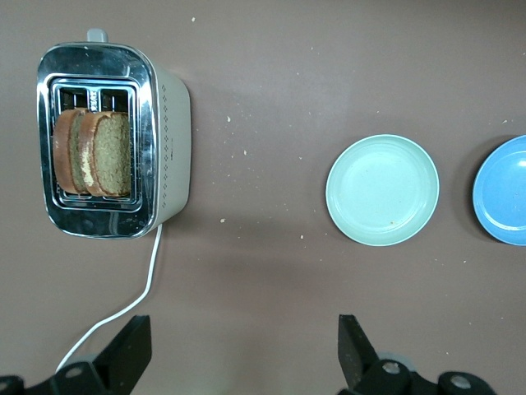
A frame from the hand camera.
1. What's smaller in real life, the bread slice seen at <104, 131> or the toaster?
The bread slice.
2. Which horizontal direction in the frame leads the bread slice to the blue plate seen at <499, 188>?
Right.
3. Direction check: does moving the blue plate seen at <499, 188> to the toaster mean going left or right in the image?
Left.
